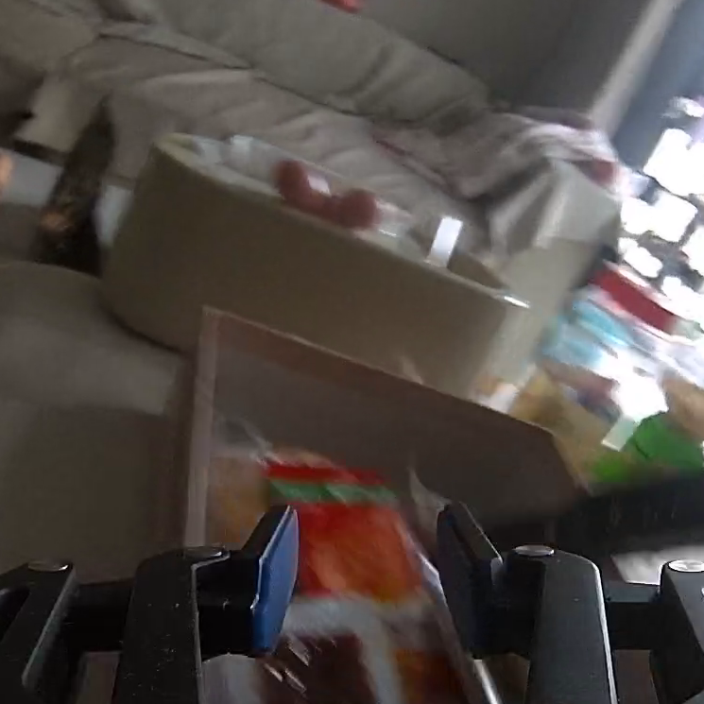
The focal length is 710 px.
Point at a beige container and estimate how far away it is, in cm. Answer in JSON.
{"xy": [200, 239], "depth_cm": 35.2}
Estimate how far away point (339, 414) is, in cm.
32.6
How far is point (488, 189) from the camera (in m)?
1.66
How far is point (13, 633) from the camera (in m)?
0.07
